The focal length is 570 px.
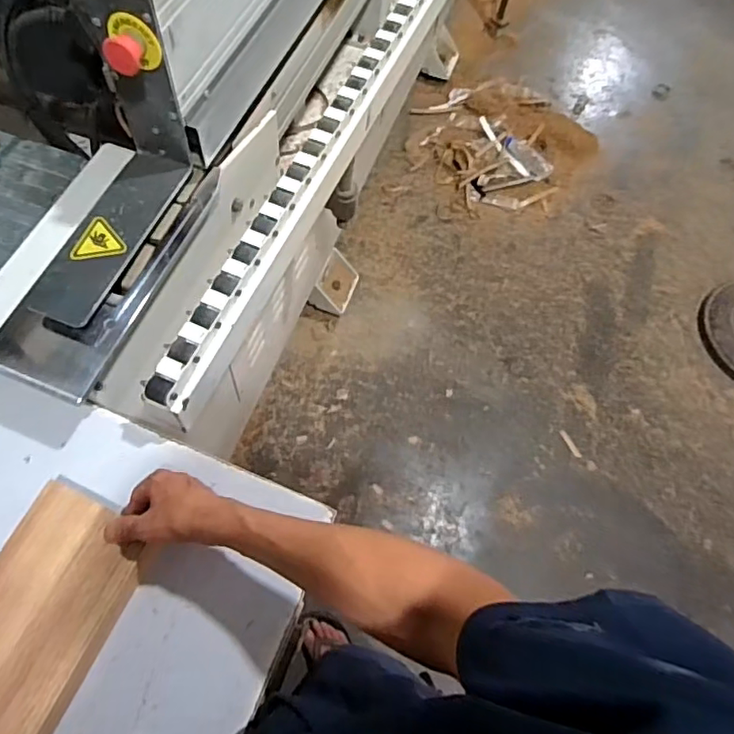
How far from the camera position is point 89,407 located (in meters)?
0.682

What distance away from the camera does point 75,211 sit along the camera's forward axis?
70.9cm

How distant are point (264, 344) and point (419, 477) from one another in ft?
2.068

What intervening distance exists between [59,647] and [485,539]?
123.7 centimetres

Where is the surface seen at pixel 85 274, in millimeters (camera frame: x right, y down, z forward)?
(-329, -108, 637)

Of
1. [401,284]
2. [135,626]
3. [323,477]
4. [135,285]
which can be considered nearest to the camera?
[135,626]

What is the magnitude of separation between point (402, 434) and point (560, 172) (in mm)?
1205

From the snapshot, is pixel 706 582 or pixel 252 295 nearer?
pixel 252 295

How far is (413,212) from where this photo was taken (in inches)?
80.78

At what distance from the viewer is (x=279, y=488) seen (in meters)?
0.664

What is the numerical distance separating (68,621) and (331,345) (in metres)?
1.271

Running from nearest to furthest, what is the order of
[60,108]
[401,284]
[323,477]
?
[60,108], [323,477], [401,284]

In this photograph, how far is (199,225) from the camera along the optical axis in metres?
0.761

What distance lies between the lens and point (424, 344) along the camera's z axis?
5.970ft

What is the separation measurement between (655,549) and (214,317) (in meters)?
1.484

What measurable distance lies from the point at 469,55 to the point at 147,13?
2.264 meters

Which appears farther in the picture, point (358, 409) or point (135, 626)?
point (358, 409)

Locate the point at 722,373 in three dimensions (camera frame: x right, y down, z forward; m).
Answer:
(1.102, 0.015, 1.908)

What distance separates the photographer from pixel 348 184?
1035mm

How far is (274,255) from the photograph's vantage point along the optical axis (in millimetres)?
740

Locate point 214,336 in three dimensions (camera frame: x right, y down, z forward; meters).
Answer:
(-0.181, -0.036, 0.662)

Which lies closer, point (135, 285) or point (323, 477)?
point (135, 285)

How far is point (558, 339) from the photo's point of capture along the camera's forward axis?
6.115ft
